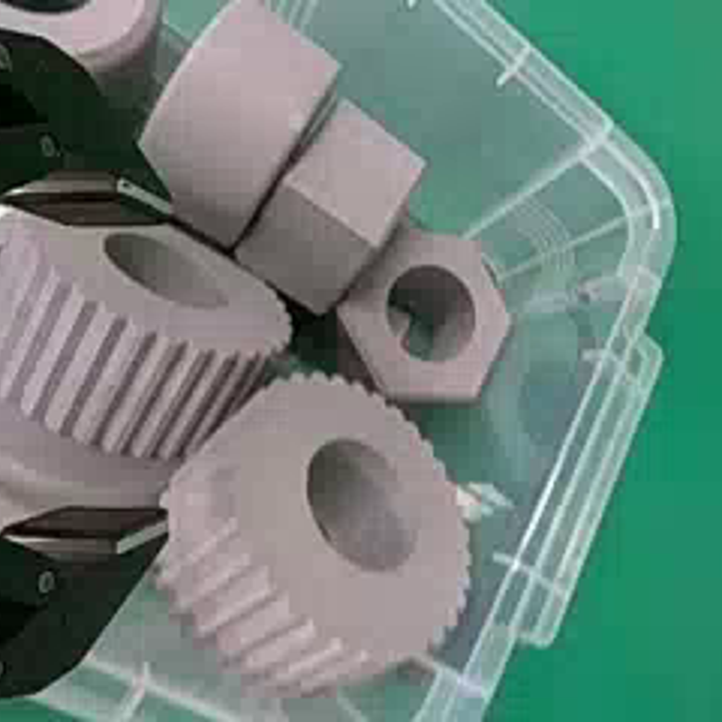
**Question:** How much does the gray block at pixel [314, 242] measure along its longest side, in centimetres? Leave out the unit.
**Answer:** 8.4

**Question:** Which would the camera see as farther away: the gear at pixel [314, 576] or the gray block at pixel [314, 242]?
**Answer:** gray block

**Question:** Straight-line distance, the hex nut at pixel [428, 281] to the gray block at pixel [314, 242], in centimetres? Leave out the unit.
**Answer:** 8.9

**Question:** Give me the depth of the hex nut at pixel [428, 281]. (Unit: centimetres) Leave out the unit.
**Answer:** 35.2

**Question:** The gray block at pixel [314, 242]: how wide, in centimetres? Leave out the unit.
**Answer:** 4.7

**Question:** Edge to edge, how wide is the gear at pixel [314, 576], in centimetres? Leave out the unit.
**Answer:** 10.5

